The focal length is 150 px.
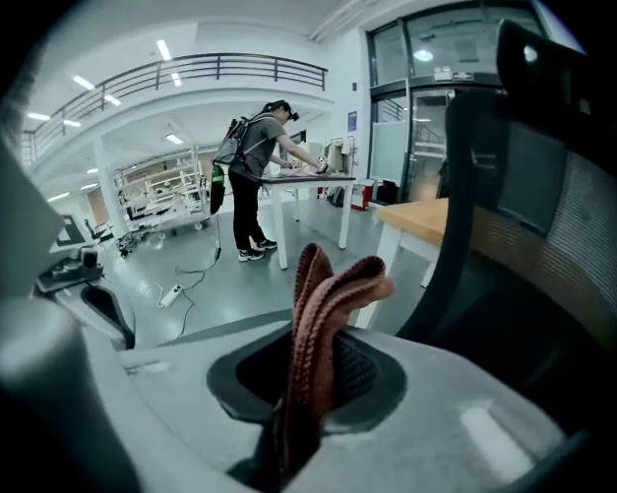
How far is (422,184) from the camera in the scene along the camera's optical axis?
2.121 metres

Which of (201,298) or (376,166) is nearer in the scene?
(201,298)

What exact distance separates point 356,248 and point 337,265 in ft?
1.293

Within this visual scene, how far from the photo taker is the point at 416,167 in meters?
2.117

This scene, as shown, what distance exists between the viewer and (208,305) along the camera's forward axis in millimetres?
923

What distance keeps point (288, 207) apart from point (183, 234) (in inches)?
80.79

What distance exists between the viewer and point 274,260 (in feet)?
4.642

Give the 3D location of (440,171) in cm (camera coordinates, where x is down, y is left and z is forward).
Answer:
(-121.7, -210.2, 178.2)

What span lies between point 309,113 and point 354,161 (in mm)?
2300

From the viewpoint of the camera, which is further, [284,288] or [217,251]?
[217,251]

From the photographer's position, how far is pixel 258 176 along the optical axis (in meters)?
1.075

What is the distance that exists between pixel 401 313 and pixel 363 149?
310.8 cm

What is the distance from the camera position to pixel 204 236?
192.9cm

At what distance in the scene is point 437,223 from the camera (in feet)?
0.802

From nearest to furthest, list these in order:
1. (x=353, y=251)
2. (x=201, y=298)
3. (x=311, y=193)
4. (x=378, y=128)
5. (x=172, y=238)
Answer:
(x=201, y=298), (x=353, y=251), (x=172, y=238), (x=378, y=128), (x=311, y=193)

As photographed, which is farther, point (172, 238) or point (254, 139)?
point (172, 238)

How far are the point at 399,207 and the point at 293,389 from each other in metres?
0.407

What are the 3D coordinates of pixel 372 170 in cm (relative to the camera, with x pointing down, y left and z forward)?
(-168.1, -140.4, 295.2)

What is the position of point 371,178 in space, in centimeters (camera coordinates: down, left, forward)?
(-152.6, -140.1, 303.4)

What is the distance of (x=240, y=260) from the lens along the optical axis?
1398mm

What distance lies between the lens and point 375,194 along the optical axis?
10.536ft

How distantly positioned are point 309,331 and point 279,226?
1059mm

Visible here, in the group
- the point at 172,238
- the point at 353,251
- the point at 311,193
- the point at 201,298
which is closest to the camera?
the point at 201,298
